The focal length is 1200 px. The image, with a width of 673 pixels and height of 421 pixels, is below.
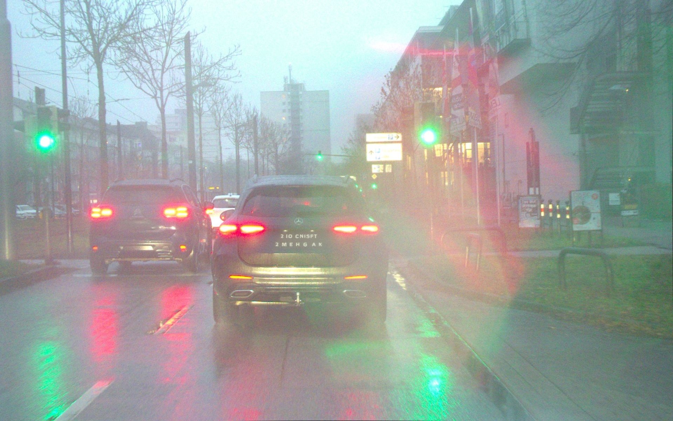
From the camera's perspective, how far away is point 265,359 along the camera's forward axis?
11.8 metres

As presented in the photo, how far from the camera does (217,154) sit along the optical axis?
1188 centimetres

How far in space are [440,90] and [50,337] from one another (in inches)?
2182

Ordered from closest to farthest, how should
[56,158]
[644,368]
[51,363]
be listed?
[644,368] < [51,363] < [56,158]

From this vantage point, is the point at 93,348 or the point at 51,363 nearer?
the point at 51,363

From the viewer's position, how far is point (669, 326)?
36.7 ft

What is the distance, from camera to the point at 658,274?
16.5m

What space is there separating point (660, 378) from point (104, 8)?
25.1 m

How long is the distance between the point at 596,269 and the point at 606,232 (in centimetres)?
799

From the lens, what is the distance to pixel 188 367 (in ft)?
38.4

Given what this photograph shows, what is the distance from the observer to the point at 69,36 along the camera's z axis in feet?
110

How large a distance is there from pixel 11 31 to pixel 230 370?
11.8 m

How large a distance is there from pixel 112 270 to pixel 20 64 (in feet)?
14.3

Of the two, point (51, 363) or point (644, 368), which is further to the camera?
point (51, 363)

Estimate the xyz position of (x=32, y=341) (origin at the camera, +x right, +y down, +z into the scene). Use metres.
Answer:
(-2.94, 1.31, 11.69)

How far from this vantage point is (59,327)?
42.7ft

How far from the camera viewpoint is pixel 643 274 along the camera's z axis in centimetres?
1675

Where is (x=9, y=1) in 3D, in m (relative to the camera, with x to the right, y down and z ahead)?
(-5.79, -3.62, 21.44)

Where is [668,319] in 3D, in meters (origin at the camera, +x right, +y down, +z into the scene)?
(3.20, 1.07, 11.48)

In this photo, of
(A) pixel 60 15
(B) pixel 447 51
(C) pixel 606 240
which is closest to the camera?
(C) pixel 606 240

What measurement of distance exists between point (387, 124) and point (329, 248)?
55.1m

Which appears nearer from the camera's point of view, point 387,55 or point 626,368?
point 626,368

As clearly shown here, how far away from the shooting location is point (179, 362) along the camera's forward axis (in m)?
11.7
